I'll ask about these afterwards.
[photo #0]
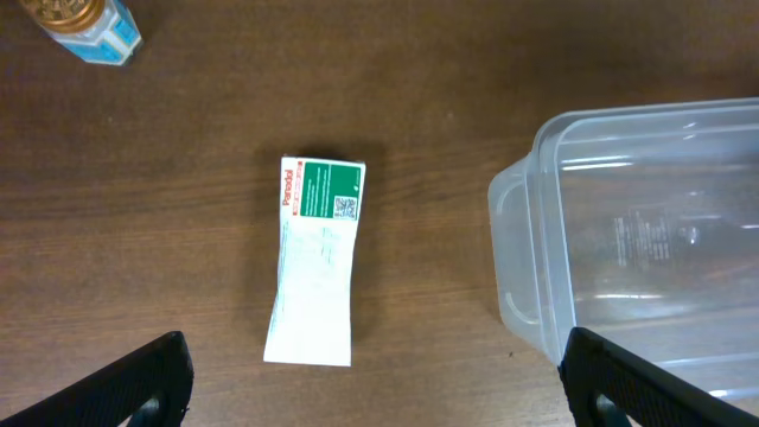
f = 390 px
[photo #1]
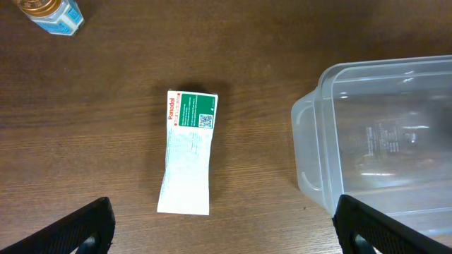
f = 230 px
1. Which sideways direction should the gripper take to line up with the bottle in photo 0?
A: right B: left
B
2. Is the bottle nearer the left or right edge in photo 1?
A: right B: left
B
